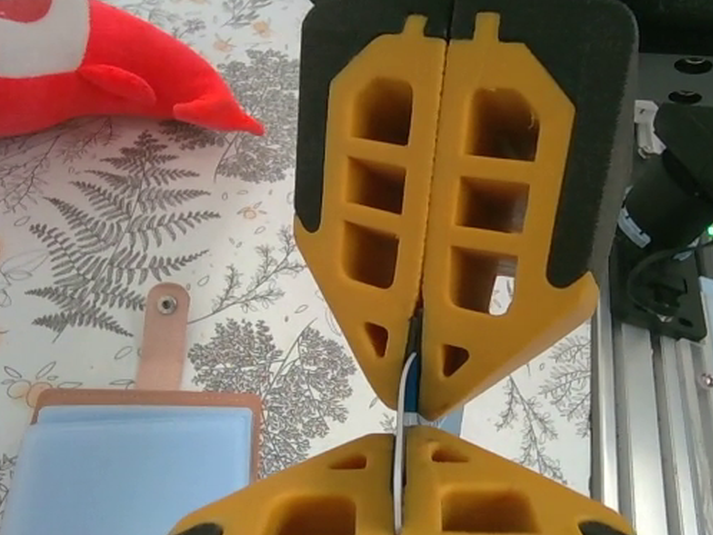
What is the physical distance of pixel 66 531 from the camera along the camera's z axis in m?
0.243

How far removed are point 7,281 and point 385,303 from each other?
0.289 m

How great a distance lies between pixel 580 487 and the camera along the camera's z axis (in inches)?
12.14

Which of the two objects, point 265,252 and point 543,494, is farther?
point 265,252

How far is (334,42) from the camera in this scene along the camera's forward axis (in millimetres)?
90

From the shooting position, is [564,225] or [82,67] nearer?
[564,225]

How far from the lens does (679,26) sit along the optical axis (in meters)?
0.101

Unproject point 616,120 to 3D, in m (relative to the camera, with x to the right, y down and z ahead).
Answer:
(0.035, -0.020, 0.073)

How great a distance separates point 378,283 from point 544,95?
0.147 ft

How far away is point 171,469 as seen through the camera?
0.868 feet

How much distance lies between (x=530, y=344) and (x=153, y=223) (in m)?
0.309

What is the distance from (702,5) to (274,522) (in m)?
0.108

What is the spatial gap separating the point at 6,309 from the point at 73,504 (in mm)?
114

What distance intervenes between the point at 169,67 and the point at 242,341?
182mm

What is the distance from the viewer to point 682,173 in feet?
1.211

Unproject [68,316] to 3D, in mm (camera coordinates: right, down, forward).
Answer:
(-153, 26, 307)

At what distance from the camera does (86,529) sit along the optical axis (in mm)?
245

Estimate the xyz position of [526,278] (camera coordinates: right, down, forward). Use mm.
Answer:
(26, 2, 83)

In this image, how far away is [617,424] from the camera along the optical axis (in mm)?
339

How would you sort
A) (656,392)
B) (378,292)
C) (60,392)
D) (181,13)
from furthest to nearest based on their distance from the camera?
(181,13), (656,392), (60,392), (378,292)

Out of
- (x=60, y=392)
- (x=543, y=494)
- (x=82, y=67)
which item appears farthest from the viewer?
(x=82, y=67)

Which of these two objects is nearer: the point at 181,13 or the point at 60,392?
the point at 60,392

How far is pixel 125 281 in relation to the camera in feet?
1.070
